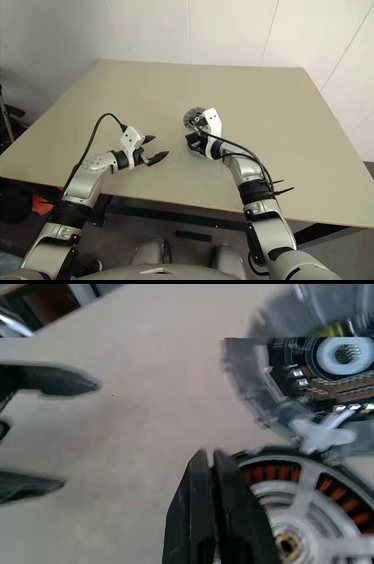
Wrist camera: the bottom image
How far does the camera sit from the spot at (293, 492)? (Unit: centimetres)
10.7
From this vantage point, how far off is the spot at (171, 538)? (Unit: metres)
0.060
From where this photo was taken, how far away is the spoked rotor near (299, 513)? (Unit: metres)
0.104
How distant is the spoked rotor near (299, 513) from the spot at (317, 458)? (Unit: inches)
1.1
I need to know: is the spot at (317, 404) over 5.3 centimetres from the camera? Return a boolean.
True
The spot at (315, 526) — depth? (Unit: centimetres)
10.1
